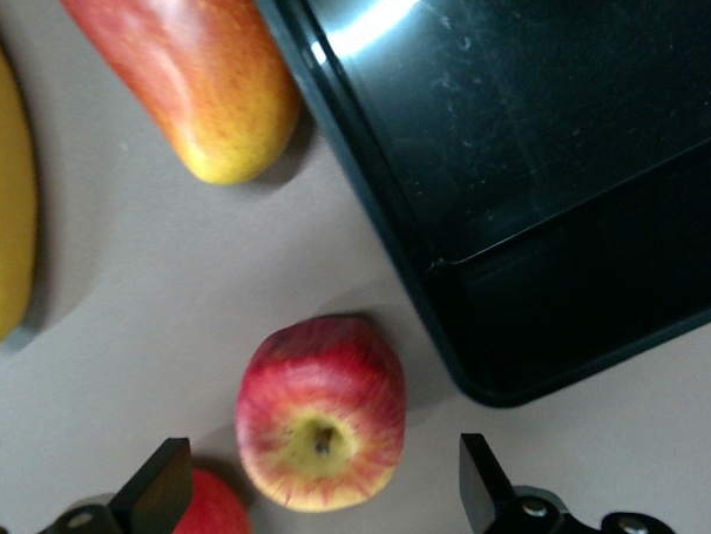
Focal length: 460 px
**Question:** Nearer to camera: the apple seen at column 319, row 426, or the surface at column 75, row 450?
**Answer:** the apple seen at column 319, row 426

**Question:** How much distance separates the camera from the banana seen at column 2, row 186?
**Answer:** 0.184 m

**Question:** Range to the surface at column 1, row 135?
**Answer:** 0.183 m

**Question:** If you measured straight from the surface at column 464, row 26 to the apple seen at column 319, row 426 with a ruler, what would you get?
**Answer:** 0.162 m

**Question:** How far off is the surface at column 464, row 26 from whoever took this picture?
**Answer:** 0.179 m

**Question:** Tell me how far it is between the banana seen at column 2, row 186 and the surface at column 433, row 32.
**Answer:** 0.184 m

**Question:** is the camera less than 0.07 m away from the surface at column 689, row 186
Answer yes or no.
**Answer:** no

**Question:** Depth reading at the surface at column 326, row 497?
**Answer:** 0.158 m

